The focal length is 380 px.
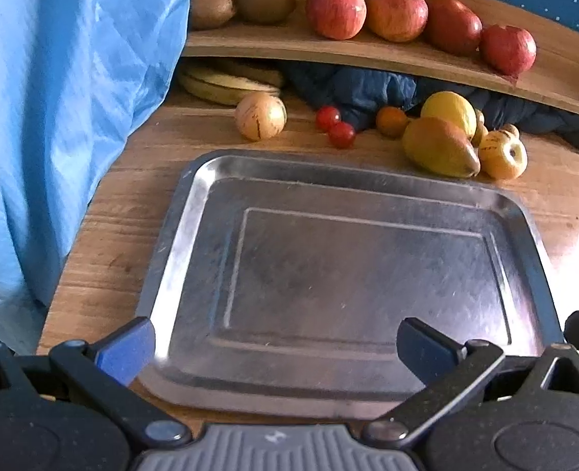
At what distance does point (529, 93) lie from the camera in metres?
0.356

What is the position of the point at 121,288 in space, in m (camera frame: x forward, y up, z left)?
(0.248, -0.038, 0.119)

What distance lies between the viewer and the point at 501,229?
0.309m

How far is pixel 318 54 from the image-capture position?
34.6 cm

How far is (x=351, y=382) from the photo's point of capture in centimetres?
22.4

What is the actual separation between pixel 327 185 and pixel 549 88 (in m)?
0.333

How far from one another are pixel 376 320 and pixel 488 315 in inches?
3.72

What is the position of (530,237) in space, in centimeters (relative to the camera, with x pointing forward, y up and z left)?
(29.0, -0.3, -21.6)

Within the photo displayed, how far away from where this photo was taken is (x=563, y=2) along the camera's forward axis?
34.0 centimetres

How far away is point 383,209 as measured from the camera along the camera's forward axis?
0.312m

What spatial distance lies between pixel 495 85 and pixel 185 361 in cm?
40.8

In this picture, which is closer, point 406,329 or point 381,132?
point 406,329

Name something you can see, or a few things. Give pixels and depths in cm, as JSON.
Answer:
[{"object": "blue cloth", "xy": [7, 79], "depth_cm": 19.6}]

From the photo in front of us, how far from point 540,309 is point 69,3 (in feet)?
1.387

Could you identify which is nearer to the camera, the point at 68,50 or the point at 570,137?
the point at 68,50

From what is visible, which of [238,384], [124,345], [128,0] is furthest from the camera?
[128,0]

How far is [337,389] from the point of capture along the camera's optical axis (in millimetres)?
219

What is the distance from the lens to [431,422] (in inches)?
2.48
